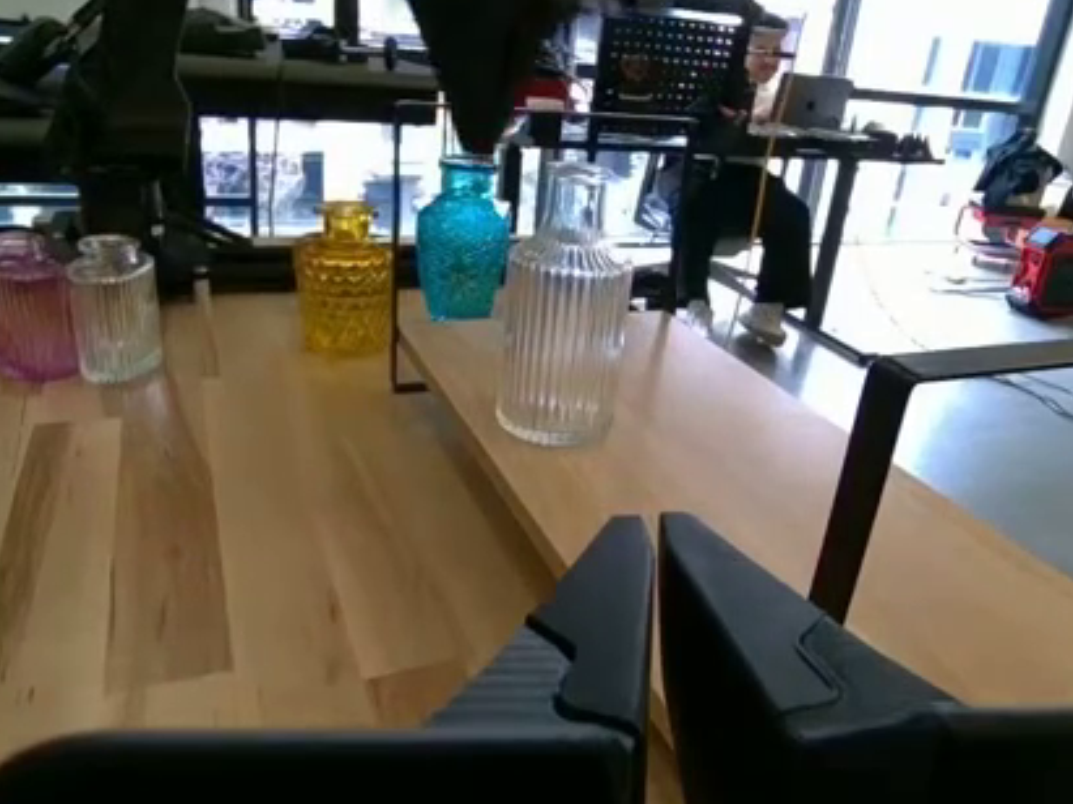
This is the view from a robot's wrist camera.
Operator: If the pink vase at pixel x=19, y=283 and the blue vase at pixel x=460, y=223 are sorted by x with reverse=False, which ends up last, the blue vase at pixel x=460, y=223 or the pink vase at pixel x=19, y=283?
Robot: the blue vase
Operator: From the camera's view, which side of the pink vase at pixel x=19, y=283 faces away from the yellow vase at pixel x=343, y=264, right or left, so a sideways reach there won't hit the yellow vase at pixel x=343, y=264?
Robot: left
